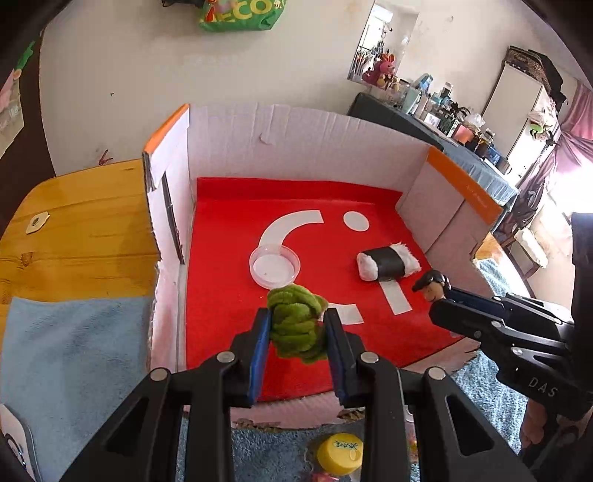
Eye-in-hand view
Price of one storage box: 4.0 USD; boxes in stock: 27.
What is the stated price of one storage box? The stated price of one storage box is 4.0 USD.
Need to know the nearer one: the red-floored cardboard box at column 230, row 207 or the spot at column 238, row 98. the red-floored cardboard box at column 230, row 207
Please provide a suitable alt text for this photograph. Two black grippers work over a red-lined cardboard box placed among blue towels.
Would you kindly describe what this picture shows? Black gripper jaws are positioned around a knotted green object over an open cardboard box with a red floor, while a second black gripper reaches in from the right in a furnished room.
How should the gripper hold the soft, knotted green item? Gently, from both sides
